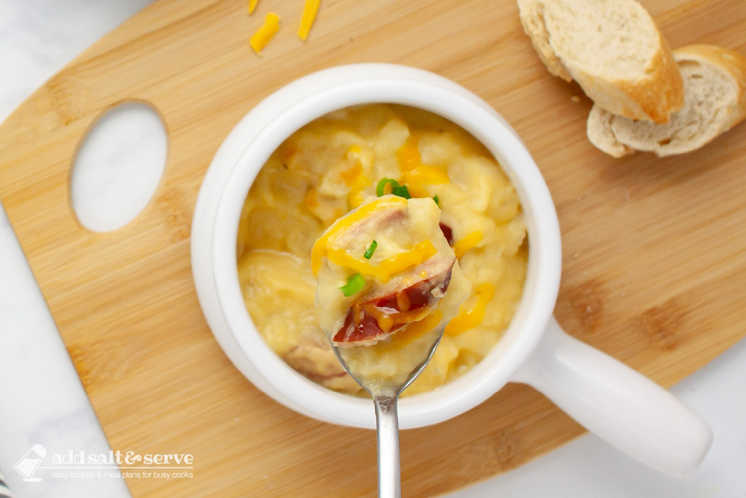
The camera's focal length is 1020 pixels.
What width must the gripper clear to close on the bowl rim at pixel x=508, y=163? Roughly is fine. Tell me briefly.

About 12cm.

Let me know whether the white soup crock at pixel x=520, y=343 exceeds 4.7cm in width.

yep

Could you tell me the width of the crock handle at pixel x=617, y=403? Roughly is fine. Tell me briefly.

About 3cm.

Give me the longest visible dimension of the white soup crock at pixel x=520, y=343. Roughly is fine. Tell me briefly.

About 20cm, I think.

depth from camera for the crock handle at pixel x=617, y=403
Roughly is fine. Answer in a sentence.

That's 36cm.

I need the length of the crock handle at pixel x=617, y=403. Roughly is fine. Answer in a sentence.

It comes to about 7cm.

